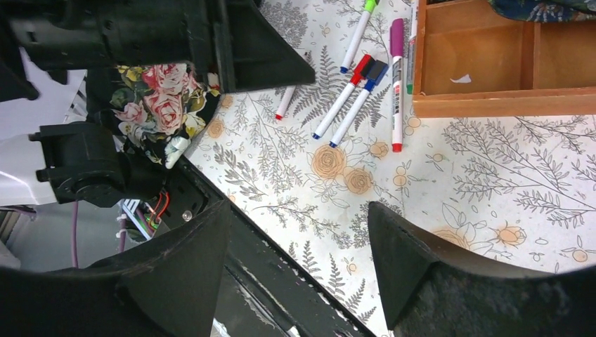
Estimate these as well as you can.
### Is the black floral cloth pouch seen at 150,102 inside a full-height crop that spans from the image's right edge to the gripper?
no

### If a sheet were pulled sideways across the picture so it covered the black floral cloth pouch before the red pen cap seen at 358,76, which side would it come from, left or right?
left

### Which direction in the camera image, left or right, would you advise sending the gripper so it ends up farther from the red pen cap seen at 358,76?
left

